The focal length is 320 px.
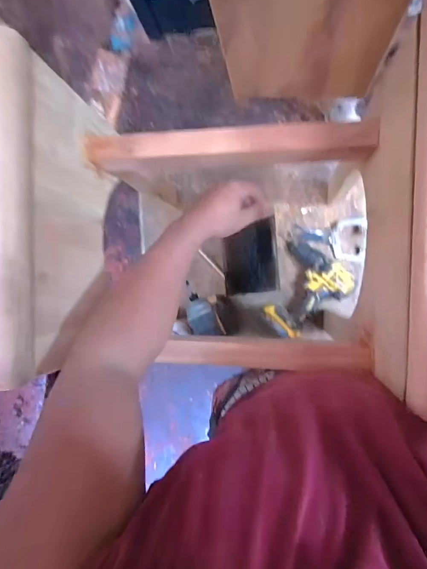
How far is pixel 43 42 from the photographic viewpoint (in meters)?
1.549

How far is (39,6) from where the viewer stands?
1476 millimetres

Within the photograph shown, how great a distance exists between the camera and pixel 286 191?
850 mm

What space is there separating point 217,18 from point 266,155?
0.595 feet

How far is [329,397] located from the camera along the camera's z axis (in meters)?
0.304

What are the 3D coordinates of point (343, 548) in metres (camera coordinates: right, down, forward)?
(0.067, 0.136, 0.159)

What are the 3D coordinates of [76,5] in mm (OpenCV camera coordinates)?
(-619, -1264, 1554)

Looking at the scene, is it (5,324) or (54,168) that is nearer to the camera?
(5,324)

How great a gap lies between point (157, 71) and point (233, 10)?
4.327 ft

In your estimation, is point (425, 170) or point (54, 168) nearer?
point (425, 170)

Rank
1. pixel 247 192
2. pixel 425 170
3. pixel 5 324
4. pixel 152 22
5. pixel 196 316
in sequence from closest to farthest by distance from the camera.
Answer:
pixel 425 170 < pixel 5 324 < pixel 247 192 < pixel 196 316 < pixel 152 22

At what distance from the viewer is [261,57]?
1.373ft

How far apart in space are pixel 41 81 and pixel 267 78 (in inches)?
11.32

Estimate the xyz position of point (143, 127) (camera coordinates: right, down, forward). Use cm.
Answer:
(-30.3, -68.3, 146.1)

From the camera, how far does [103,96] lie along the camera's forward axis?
148.6 centimetres

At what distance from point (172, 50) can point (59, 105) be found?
1.274 metres

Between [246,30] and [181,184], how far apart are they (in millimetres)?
519

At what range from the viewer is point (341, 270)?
768 millimetres

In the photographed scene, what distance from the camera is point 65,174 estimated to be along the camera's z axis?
1.443ft

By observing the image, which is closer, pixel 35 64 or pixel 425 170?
pixel 425 170

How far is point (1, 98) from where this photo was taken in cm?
35.3

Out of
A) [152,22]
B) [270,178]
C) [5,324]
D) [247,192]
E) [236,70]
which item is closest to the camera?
[5,324]

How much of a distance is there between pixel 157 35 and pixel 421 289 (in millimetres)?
1574
